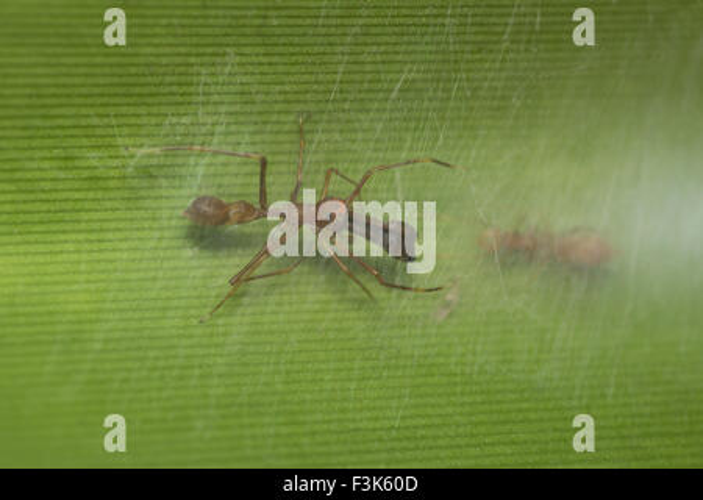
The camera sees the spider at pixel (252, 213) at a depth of 0.05 m.
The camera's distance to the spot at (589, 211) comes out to 0.05 m.
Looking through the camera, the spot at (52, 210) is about 0.05 m away.
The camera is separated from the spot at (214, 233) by 0.05 m.
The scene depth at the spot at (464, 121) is 0.05 m.
